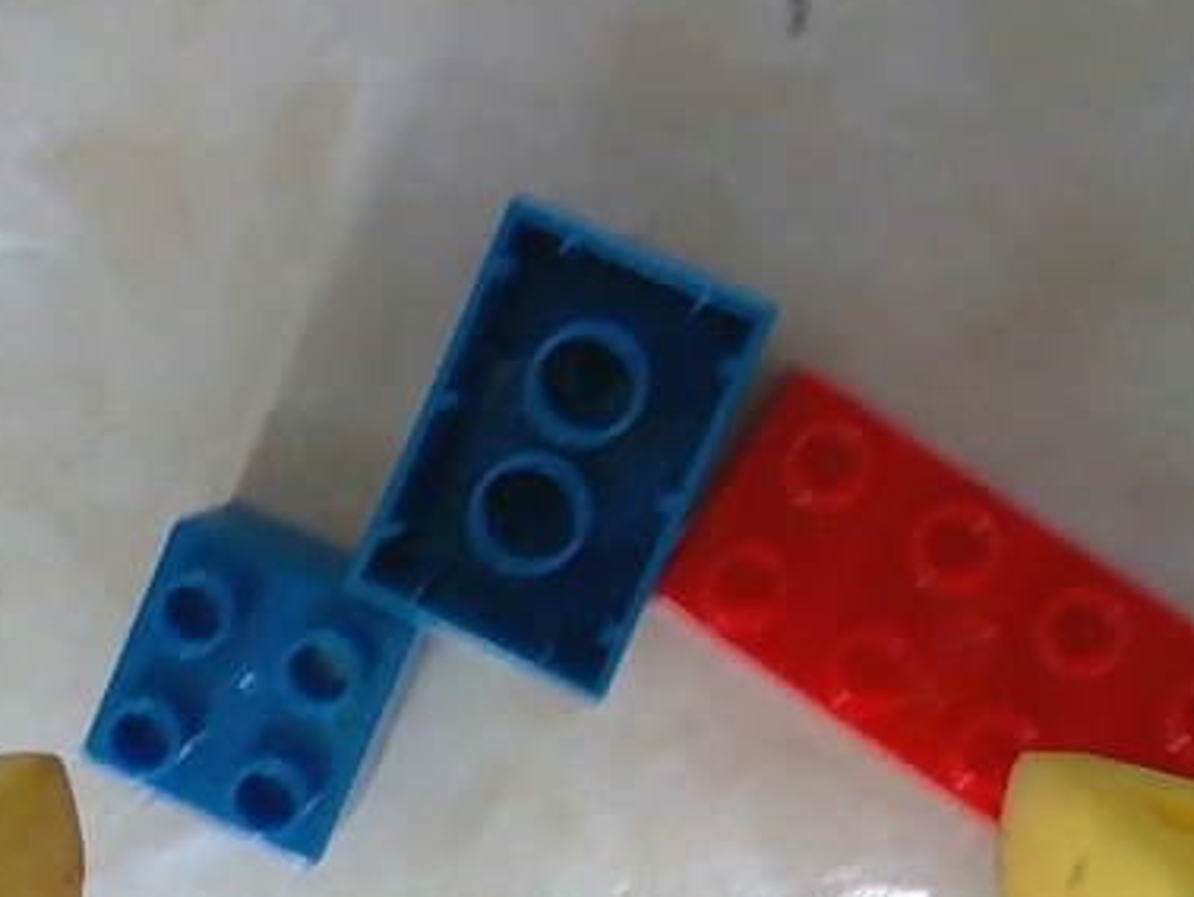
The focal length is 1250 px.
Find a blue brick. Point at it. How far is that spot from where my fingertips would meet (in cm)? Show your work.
Where the fingertips would meet: pixel (542, 817), depth ~ 9.3 cm
Blue brick: pixel (601, 358), depth ~ 14.1 cm
Ahead = object depth - fingertip depth = 14.1 - 9.3 = 4.8 cm
Right of the fingertips ~ 0.7 cm
Down from the fingertips ~ -3.4 cm
Total distance = sqrt(ahead**2 + right**2 + down**2) = sqrt(4.8**2 + 0.7**2 + (-3.4)**2) = 5.9 cm
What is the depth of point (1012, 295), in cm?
15.4
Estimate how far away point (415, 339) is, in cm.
16.2
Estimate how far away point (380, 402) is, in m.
0.16
